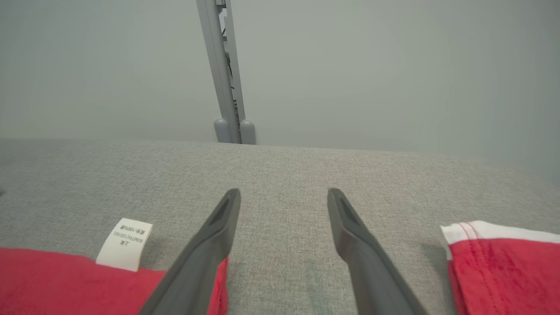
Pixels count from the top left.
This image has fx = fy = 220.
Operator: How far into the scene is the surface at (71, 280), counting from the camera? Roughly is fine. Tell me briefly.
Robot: I'd say 128 mm.
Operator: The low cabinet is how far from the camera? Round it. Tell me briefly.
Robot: The camera can't see the low cabinet from here.
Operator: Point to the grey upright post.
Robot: (225, 74)
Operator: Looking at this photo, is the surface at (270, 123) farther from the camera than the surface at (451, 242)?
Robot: Yes.
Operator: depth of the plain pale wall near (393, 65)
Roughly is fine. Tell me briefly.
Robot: About 448 mm.
